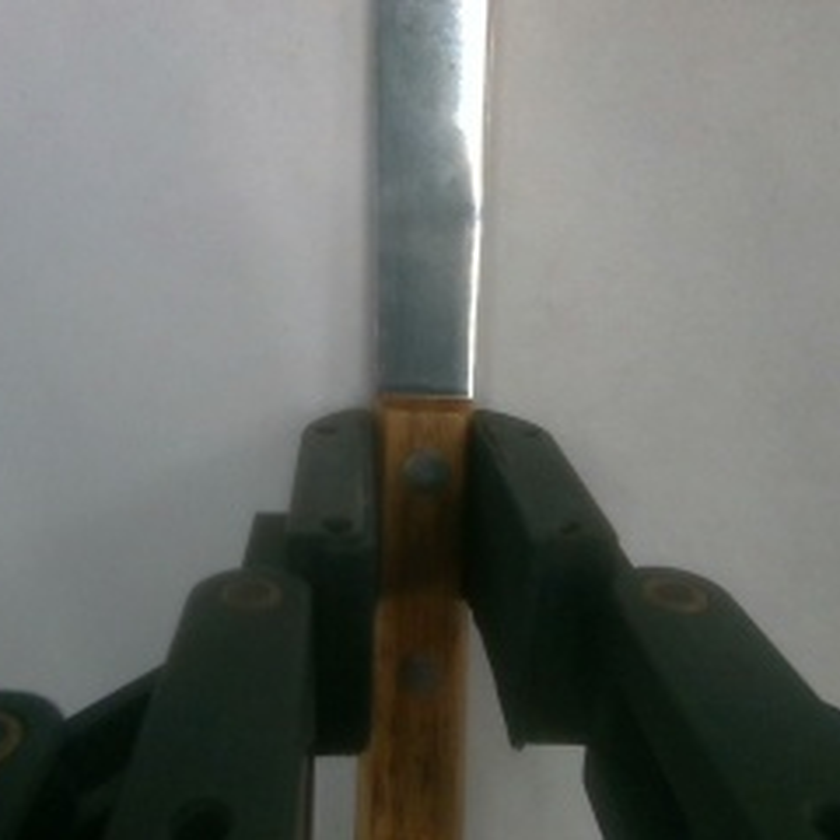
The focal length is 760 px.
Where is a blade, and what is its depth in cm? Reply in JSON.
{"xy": [449, 166], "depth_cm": 8.7}
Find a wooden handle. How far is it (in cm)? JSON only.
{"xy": [411, 761], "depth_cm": 8.7}
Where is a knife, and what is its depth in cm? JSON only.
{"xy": [411, 348], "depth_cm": 9.0}
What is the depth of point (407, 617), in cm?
8.6
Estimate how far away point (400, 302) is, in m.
0.090
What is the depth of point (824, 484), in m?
0.111
